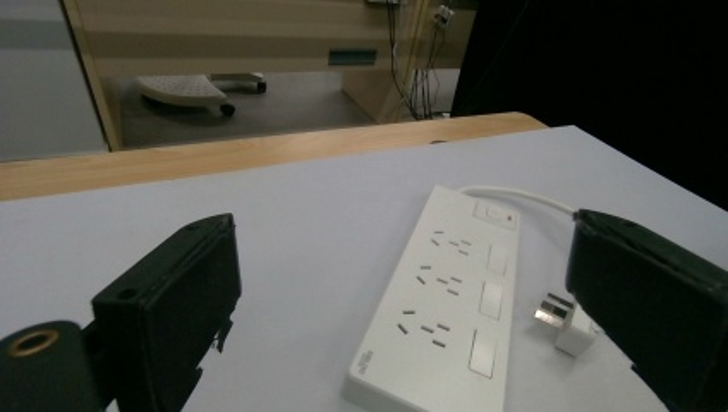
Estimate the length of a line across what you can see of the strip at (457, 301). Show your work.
Physical size ~ 8.9 cm
Endpoints: (384, 295), (512, 307)
Apparent size = sqrt((512 - 384)**2 + (307 - 295)**2) = 129 px
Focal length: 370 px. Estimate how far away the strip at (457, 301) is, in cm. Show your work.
Distance = focal length * physical size / apparent size = 370 * 8.9 / 129 = 25.5 cm
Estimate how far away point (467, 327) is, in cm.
23.7
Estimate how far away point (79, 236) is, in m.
0.278
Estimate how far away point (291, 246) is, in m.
0.304
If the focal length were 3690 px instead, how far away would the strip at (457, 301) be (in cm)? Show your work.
Distance = focal length * physical size / apparent size = 3690 * 8.9 / 129 = 254.6 cm
